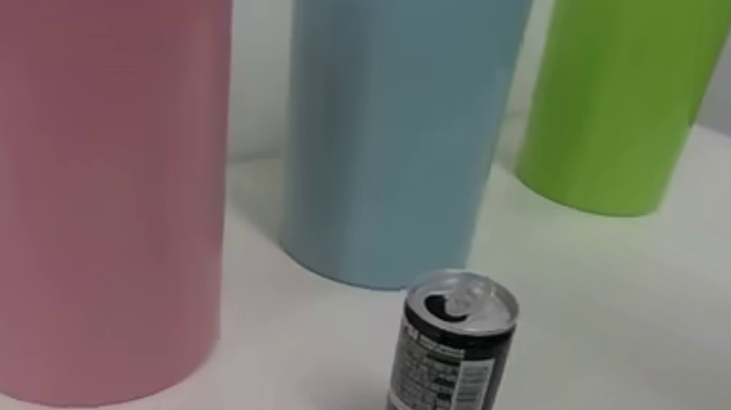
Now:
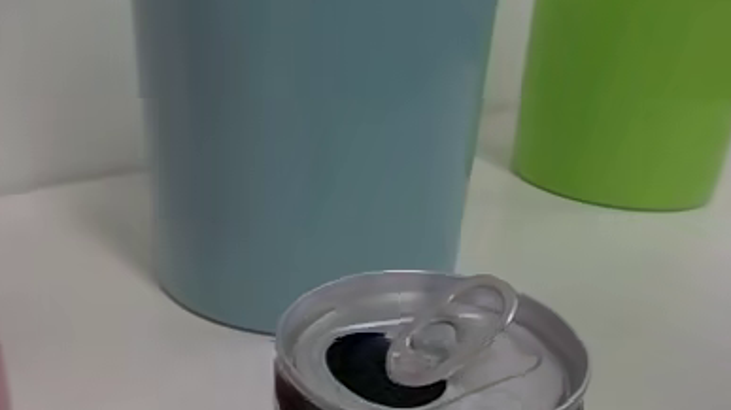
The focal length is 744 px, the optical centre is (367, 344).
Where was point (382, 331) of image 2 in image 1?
[443, 295]
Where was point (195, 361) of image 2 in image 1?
[315, 299]
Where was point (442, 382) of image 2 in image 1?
[465, 315]
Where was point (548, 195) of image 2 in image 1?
[542, 197]
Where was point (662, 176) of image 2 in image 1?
[622, 191]
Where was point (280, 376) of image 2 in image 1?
[408, 306]
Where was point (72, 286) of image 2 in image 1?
[231, 245]
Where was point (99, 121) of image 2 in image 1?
[230, 125]
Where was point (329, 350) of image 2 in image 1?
[425, 300]
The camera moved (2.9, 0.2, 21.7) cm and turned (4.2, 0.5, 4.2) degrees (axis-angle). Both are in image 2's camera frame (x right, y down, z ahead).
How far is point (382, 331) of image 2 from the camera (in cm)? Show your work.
In image 1: (443, 295)
Lens distortion: small
Without the rotation = (443, 295) rotated by (-4.2, -0.5, -4.2) degrees = (434, 344)
Parallax in x = 434 - 382 = 52 px
Pixels from centre = 434 - 367 = 67 px
Depth = (focal length · move right - pixels from centre · move ahead) / parallax = (744 · 2.9 - 67 · 21.7) / 52 = (2157.6 - 1453.9) / 52 = 703.7 / 52 = 13.5 cm
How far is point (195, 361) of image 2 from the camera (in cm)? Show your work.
In image 1: (315, 299)
Lens distortion: small
Without the rotation = (315, 299) rotated by (-4.2, -0.5, -4.2) degrees = (307, 358)
Parallax in x = 307 - 195 = 112 px
Pixels from centre = 307 - 367 = -60 px
Depth = (focal length · move right - pixels from centre · move ahead) / parallax = (744 · 2.9 - (-60) · 21.7) / 112 = (2157.6 - (-1302)) / 112 = 3459.6 / 112 = 30.9 cm
